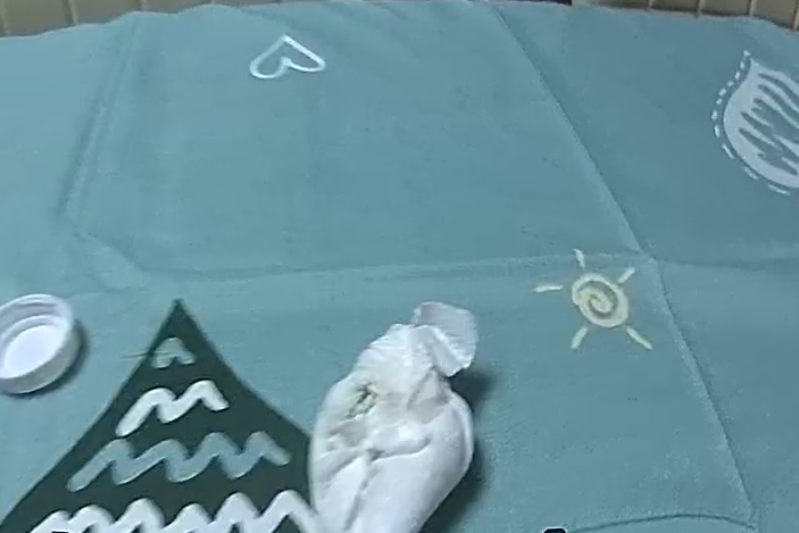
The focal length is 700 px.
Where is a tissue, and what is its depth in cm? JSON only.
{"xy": [398, 444], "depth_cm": 18.8}
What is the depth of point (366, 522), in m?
0.183
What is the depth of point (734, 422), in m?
0.210
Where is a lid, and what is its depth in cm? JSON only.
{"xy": [25, 344], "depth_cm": 24.5}
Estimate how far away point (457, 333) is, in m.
0.210
